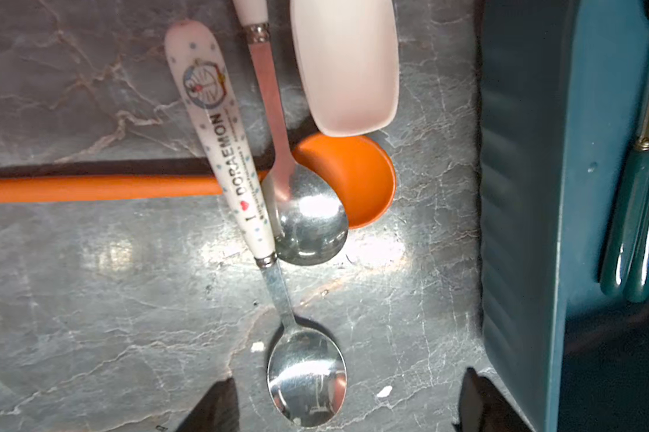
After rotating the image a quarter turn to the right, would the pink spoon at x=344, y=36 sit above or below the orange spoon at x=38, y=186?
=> below
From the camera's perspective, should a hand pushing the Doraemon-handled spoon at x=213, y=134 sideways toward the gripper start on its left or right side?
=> left
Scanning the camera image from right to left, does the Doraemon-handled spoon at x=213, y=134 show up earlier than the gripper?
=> no
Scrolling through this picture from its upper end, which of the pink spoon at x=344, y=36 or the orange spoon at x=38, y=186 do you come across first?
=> the pink spoon
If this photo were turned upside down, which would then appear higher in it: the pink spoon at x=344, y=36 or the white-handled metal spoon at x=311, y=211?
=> the white-handled metal spoon
